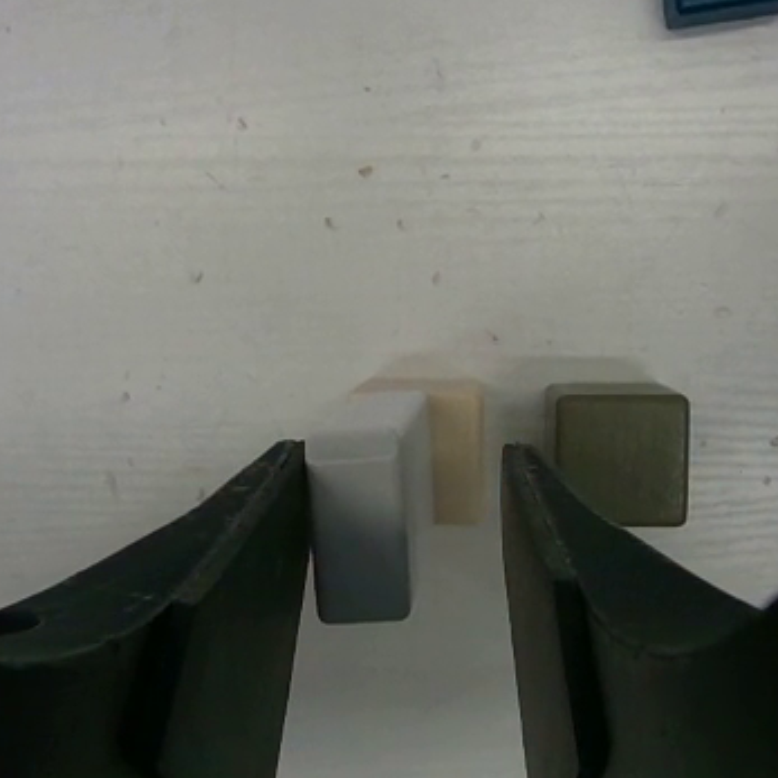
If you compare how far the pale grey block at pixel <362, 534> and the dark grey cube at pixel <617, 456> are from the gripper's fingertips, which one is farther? dark grey cube
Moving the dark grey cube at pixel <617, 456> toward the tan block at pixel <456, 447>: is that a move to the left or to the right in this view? left
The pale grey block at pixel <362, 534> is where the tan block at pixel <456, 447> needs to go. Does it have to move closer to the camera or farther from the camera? closer
